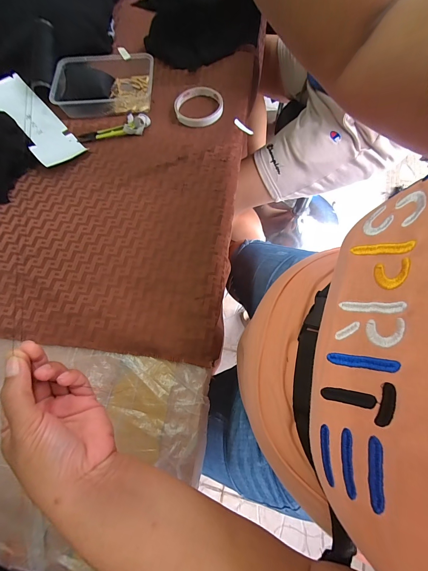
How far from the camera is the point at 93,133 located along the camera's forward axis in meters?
0.460

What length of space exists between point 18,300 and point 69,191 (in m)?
0.186

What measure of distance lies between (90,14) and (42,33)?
0.136 metres

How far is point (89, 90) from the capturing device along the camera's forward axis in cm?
44.8

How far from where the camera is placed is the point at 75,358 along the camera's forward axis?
33.3 cm

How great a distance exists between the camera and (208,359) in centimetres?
32.3

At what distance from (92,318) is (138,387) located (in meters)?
0.109

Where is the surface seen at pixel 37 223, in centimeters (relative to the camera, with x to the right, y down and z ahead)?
(-26.9, -9.4, 40.2)

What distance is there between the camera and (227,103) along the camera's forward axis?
484 millimetres

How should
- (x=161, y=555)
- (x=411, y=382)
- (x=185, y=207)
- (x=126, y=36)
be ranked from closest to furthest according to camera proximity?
(x=411, y=382)
(x=161, y=555)
(x=185, y=207)
(x=126, y=36)

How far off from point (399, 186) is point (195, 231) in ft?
4.144

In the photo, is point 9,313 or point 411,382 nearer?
point 411,382

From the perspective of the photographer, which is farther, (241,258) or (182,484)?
(241,258)

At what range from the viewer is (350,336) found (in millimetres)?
181

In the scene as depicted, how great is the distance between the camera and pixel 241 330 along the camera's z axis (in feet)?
3.284

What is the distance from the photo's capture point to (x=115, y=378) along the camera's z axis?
0.323 meters

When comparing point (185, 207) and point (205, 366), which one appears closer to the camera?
point (205, 366)

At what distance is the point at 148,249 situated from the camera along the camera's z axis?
378 mm

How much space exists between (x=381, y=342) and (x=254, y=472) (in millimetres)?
312

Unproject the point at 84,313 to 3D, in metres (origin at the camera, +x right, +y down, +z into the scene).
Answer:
(-0.170, 0.037, 0.346)

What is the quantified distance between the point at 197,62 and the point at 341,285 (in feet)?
1.927

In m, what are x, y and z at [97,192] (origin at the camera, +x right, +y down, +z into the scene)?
(-0.185, -0.148, 0.418)

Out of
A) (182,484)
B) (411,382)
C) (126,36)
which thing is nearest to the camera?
(411,382)
